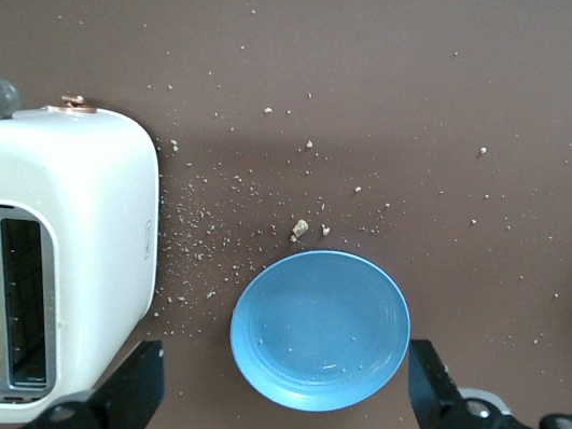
Q1. To separate the toaster from the gripper, is it good advice to move the toaster toward the camera image's left?
A: no
B: yes
A1. B

Q2. On which side of the toaster, left or right as the camera sees it, should a brace go so it doesn't tip when the gripper pushes it sideways?
A: left
B: right
A2. A

